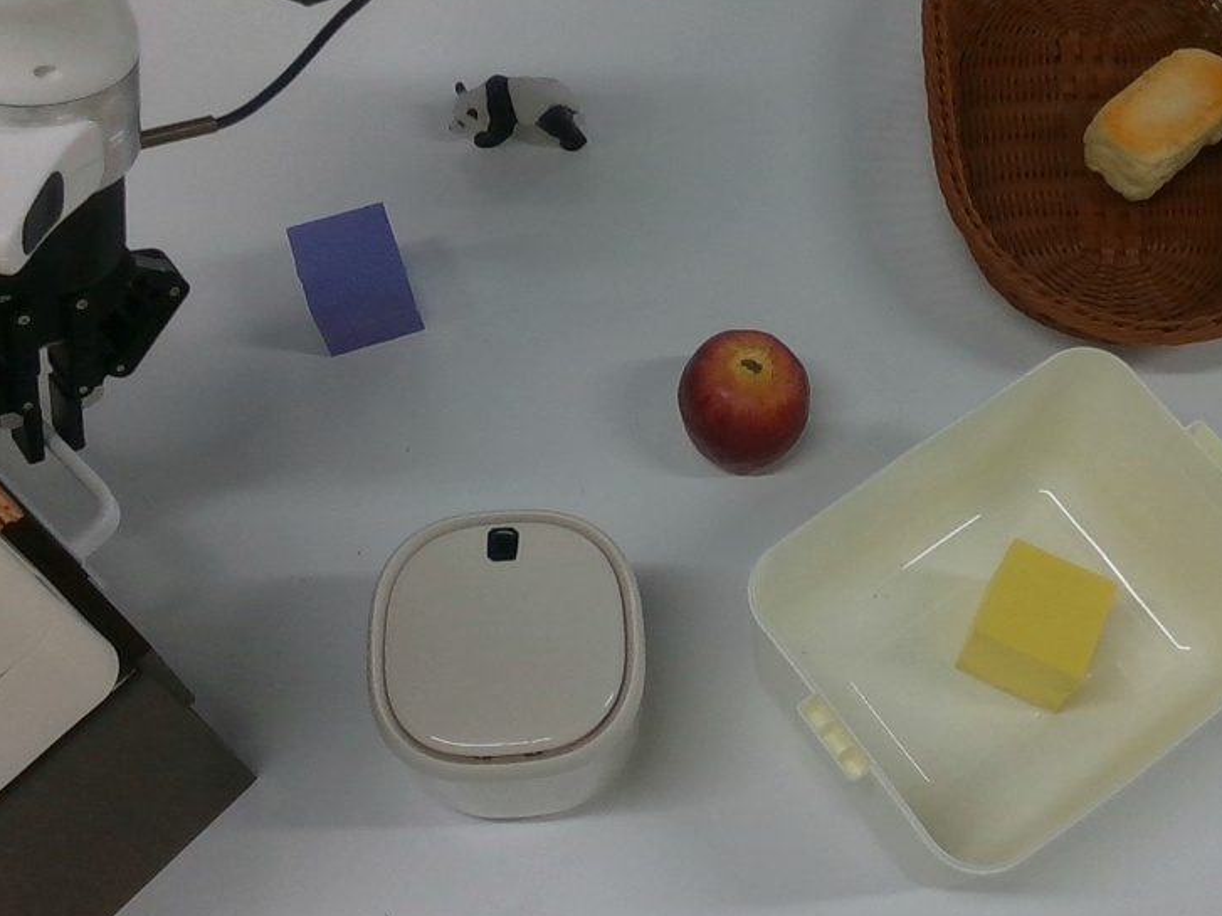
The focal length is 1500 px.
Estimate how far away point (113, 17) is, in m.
0.554
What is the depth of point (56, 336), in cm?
67.6
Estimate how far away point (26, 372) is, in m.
0.671
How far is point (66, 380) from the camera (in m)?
0.705
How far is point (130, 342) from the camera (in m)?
0.705
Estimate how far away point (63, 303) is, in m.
0.663
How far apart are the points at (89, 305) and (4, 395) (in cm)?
6.7
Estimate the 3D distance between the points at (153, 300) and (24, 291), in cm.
8.4
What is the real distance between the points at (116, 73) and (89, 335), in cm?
15.5
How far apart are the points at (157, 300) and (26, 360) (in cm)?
6.4
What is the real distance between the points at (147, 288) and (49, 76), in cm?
16.8
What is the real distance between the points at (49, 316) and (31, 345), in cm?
1.5
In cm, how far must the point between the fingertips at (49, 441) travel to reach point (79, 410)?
3.1
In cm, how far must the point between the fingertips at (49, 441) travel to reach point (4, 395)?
5.3
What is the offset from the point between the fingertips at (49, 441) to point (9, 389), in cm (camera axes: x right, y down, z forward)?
0.5, -2.4, -5.3
